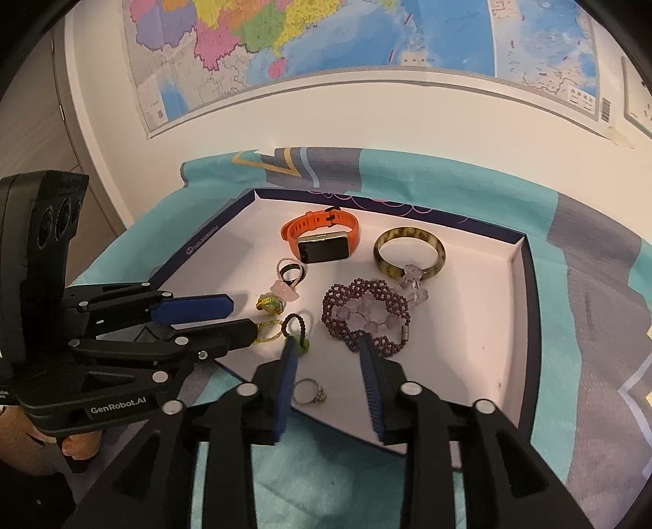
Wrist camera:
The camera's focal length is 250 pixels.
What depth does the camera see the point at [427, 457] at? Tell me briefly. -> Depth: 0.047 m.
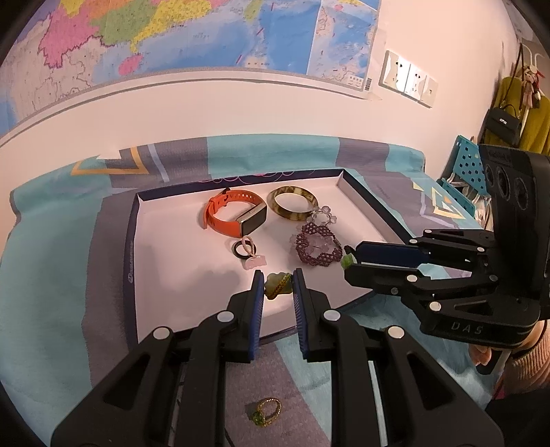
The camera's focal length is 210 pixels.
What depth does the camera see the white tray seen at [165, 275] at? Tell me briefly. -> Depth: 0.171 m.
